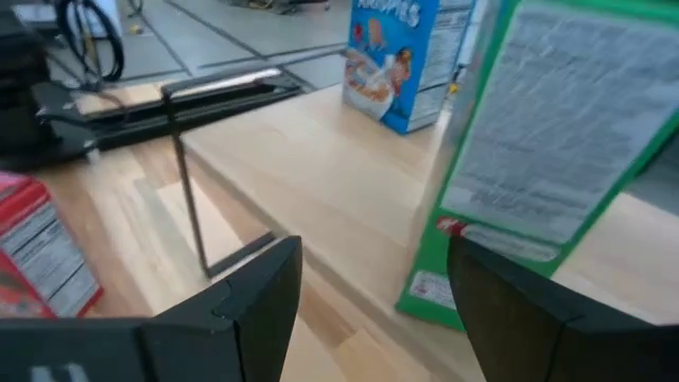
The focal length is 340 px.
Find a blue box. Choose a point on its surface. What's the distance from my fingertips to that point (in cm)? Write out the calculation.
Where the fingertips would meet: at (376, 251), depth ≈ 10.9 cm
Blue box: at (406, 32), depth ≈ 22.4 cm
Ahead = object depth - fingertip depth = 22.4 - 10.9 = 11.5 cm
Right of the fingertips ≈ 3.1 cm
Down from the fingertips ≈ -12.4 cm
Distance = √(ahead² + right² + down²) = √(11.5² + 3.1² + (-12.4)²) = 17.2 cm
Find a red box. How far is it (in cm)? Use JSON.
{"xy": [50, 288], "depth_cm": 23.6}
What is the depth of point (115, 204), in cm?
37.3
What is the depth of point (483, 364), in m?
0.08
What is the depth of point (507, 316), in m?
0.07
